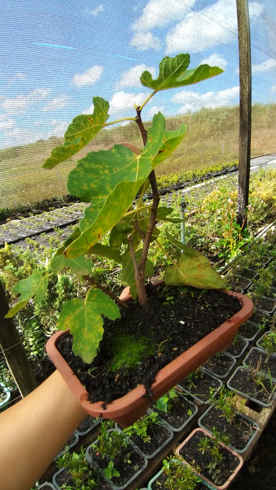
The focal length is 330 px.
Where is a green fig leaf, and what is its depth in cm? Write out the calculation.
Pixel: (115, 182)
Opposite edges: (64, 252), (164, 119)
Size in pixels = √((164 - 64)² + (252 - 119)²) = 166 px
True size ≈ 15.2 cm
Depth = focal length · true size / size in pixels = 330 · 15.2 / 166 = 30.2 cm
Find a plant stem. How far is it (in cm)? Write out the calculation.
Pixel: (151, 221)
Opposite edges: (143, 305), (153, 93)
Size in pixels = √((153 - 143)² + (305 - 93)²) = 212 px
True size ≈ 26.4 cm
Depth = focal length · true size / size in pixels = 330 · 26.4 / 212 = 41.1 cm
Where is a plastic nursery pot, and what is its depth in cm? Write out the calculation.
Pixel: (162, 378)
Opposite edges: (78, 400), (252, 312)
Size in pixels = √((252 - 78)² + (400 - 312)²) = 195 px
True size ≈ 22.9 cm
Depth = focal length · true size / size in pixels = 330 · 22.9 / 195 = 38.8 cm
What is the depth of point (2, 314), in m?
0.588
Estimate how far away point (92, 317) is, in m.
0.389
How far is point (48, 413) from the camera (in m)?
0.404
